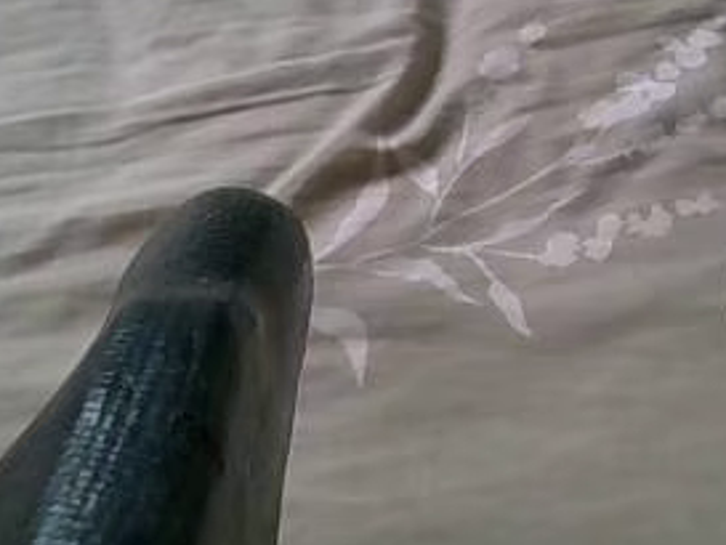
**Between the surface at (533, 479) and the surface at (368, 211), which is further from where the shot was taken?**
the surface at (368, 211)

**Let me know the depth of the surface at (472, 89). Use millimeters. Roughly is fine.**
437 mm

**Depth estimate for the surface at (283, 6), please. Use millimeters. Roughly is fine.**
481 mm

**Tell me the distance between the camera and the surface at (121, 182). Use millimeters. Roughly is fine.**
457 mm

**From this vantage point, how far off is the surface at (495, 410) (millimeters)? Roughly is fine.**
368 mm

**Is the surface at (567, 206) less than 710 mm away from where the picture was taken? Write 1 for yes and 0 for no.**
1

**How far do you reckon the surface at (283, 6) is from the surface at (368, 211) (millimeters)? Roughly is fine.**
120 mm

